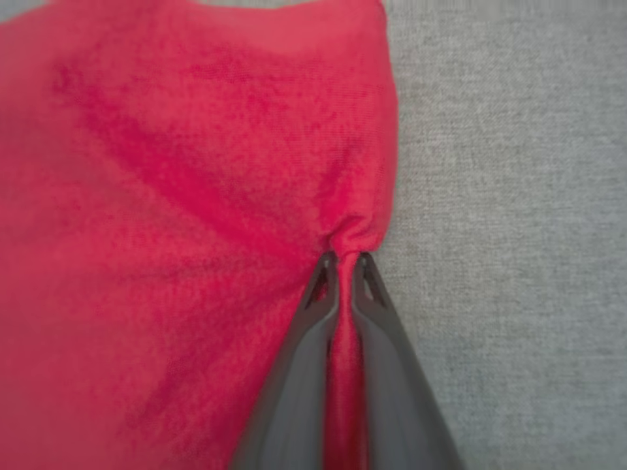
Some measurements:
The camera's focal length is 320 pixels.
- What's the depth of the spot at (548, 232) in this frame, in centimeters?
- I'd estimate 9.4 centimeters.
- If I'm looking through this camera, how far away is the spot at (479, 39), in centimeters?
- Close to 10.6 centimeters.
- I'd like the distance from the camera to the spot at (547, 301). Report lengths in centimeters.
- I'd estimate 9.2 centimeters.
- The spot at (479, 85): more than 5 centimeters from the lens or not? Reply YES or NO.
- YES
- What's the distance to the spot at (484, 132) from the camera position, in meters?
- Roughly 0.101 meters.
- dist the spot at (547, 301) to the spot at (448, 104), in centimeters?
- Best guess: 7.0 centimeters.
